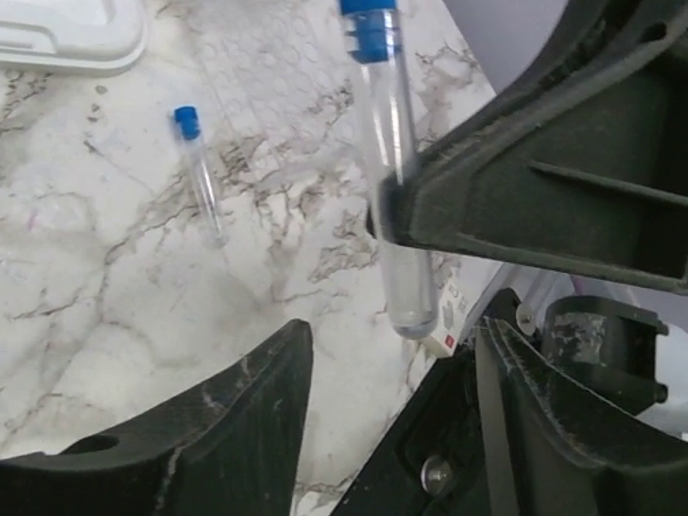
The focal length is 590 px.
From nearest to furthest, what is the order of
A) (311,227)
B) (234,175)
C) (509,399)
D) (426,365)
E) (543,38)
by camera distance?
1. (509,399)
2. (234,175)
3. (311,227)
4. (426,365)
5. (543,38)

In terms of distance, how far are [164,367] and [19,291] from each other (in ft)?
0.250

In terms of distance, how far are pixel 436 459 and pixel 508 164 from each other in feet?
1.073

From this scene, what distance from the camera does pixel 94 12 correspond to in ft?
1.115

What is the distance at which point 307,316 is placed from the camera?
39.0 centimetres

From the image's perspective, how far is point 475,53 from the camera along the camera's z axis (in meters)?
0.622

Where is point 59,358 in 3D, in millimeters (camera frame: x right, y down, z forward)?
(-132, 47, 297)

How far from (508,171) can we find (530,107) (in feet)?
0.056

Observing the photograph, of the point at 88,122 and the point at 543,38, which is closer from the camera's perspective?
the point at 88,122

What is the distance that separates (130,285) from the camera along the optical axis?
32.6 centimetres

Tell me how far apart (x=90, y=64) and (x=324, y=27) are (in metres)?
0.194

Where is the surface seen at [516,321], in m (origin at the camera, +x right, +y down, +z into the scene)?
(0.154, 0.057, 0.512)

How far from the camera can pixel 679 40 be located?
0.451 feet

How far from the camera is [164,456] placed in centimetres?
6.9

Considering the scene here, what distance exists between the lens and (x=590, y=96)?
13.9 cm

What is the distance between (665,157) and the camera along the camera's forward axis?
0.486 ft

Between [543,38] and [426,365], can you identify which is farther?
[543,38]

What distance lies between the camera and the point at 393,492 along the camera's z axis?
0.392 meters

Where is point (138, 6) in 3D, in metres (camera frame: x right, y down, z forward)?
(-0.115, -0.143, 0.354)

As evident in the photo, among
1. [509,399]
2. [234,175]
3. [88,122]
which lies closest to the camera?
[509,399]

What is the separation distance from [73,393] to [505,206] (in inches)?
9.55

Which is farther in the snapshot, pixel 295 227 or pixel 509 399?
pixel 295 227

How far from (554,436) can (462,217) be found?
0.216 ft
